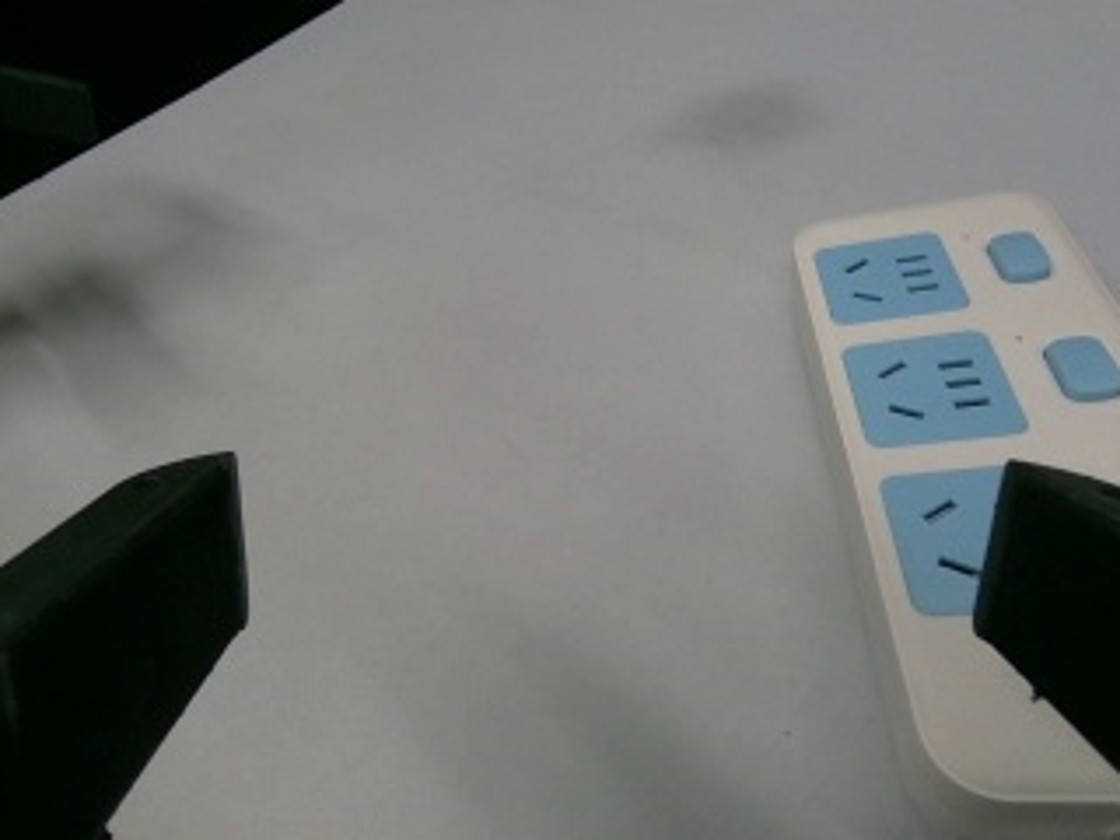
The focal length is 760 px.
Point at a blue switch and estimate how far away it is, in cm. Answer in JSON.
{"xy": [1086, 372], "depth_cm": 17.1}
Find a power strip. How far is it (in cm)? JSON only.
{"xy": [981, 365], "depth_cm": 18.2}
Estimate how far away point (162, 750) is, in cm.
20.8
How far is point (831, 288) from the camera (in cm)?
21.2
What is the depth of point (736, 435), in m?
0.22
